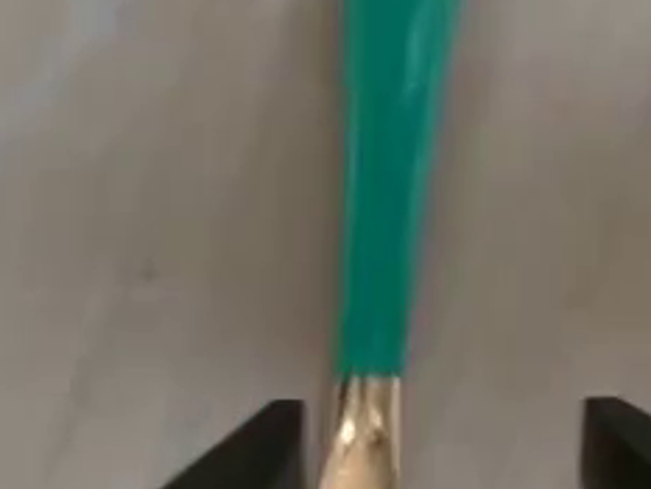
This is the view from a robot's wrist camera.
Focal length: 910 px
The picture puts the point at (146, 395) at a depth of 12 cm.
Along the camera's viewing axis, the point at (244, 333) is 12 cm out.
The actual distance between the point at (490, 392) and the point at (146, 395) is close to 5 cm.
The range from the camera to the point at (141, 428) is 13 cm.
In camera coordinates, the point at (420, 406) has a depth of 13 cm.
